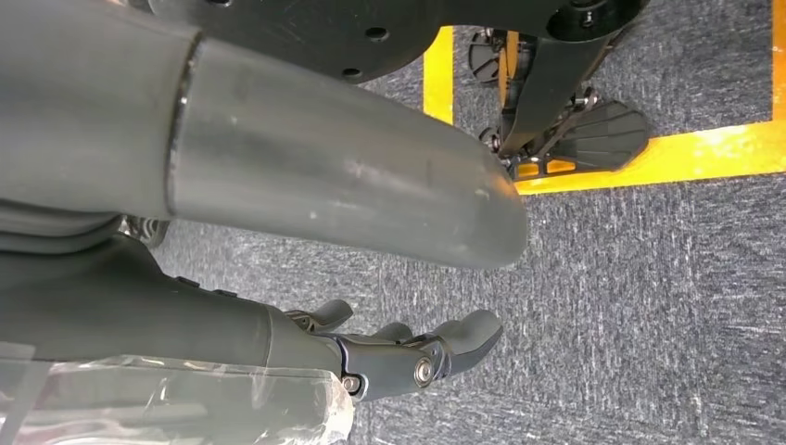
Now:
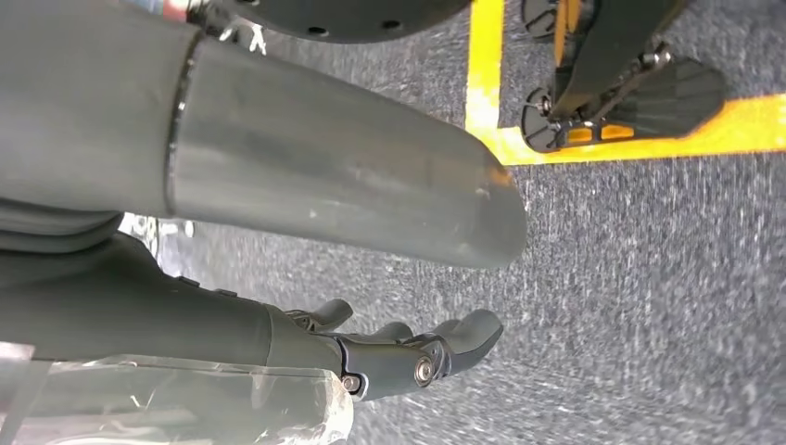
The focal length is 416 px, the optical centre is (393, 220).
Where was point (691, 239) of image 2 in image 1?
[633, 262]
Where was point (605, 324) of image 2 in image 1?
[564, 348]
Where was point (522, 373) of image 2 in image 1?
[489, 402]
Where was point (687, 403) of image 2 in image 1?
[643, 419]
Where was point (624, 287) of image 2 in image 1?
[578, 311]
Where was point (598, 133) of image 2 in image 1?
[544, 167]
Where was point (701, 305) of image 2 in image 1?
[647, 323]
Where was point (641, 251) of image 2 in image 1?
[591, 275]
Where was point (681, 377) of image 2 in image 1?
[636, 394]
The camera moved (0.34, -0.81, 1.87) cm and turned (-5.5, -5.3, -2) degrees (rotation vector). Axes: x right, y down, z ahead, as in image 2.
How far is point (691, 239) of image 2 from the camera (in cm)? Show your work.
In image 1: (633, 262)
Lens distortion: small
With the camera's turn undone = (633, 262) rotated by (5.5, 5.3, 2) degrees = (685, 233)
Shift in x = 685 − 691 = -6 px, too small to triangulate
Estimated depth ≈ 54.5 cm
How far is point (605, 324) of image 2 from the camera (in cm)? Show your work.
In image 1: (564, 348)
Lens distortion: small
With the camera's turn undone = (564, 348) rotated by (5.5, 5.3, 2) degrees = (602, 316)
Shift in y = 316 − 324 = -8 px, too small to triangulate
Estimated depth ≈ 60.6 cm
